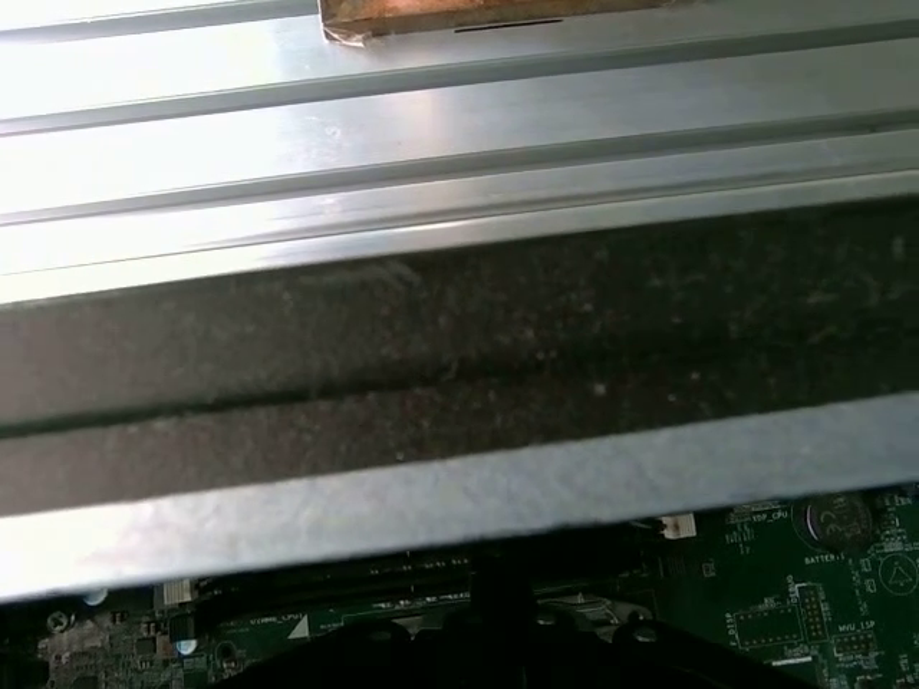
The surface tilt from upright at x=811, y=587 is 88°.
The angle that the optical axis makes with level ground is 81°.
